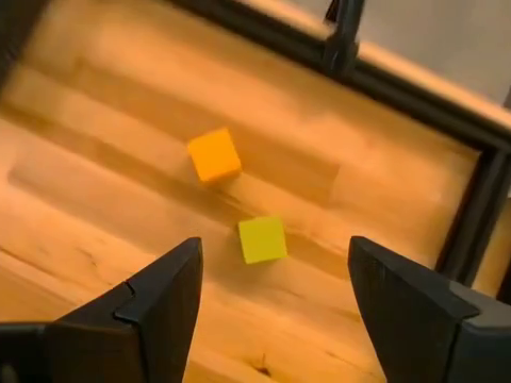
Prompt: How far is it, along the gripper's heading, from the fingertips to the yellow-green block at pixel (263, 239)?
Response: roughly 11.7 cm

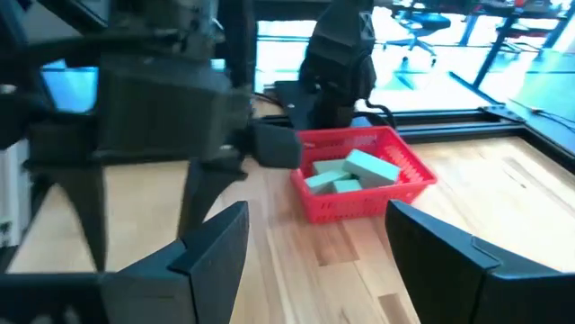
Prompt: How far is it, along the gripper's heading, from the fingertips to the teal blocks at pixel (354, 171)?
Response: roughly 22.6 cm

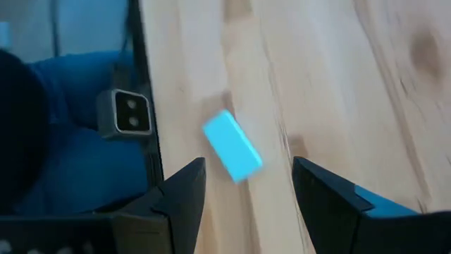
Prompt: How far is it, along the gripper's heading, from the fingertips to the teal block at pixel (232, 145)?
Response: roughly 9.0 cm

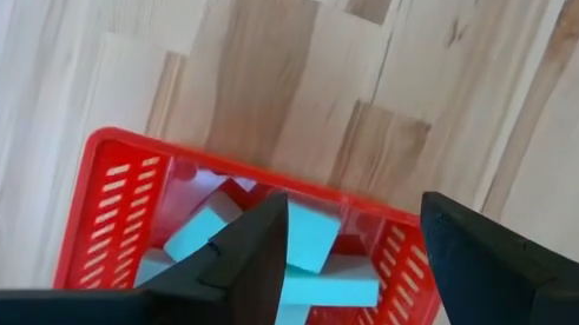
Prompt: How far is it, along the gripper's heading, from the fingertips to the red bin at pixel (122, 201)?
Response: roughly 5.3 cm

